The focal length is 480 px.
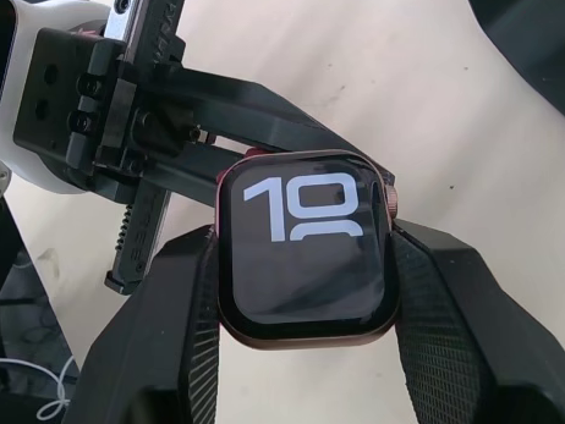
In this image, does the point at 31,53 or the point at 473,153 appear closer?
the point at 31,53

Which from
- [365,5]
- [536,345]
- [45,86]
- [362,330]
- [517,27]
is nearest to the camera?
[536,345]

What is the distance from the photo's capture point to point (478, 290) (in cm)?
7.0

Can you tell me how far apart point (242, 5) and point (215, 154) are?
22.5 cm

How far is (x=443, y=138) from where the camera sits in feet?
0.678

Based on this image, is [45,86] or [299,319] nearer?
[299,319]

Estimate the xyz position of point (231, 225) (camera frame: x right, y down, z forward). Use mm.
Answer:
(-10, 3, 94)

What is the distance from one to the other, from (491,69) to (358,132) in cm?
6.3

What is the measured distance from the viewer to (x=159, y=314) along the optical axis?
0.067m

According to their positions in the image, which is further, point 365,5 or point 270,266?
point 365,5

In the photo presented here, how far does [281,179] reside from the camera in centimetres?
9.6

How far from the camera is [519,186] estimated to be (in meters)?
0.183

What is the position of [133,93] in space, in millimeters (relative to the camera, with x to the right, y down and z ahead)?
(-44, -35, 136)

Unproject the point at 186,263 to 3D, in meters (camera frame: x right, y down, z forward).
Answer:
(-0.016, 0.009, 0.081)

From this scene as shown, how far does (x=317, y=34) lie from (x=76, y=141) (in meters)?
0.182

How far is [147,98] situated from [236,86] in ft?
0.096

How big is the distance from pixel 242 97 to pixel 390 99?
0.410 feet

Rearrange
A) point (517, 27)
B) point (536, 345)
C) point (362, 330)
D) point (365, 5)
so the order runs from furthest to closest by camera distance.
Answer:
point (365, 5) → point (517, 27) → point (362, 330) → point (536, 345)

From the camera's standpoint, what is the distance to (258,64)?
293 mm

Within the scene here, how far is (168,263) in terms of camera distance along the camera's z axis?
81mm

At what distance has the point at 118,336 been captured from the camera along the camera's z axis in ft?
0.211

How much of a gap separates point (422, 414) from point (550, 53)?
0.527ft

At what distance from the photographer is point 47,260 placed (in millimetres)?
364
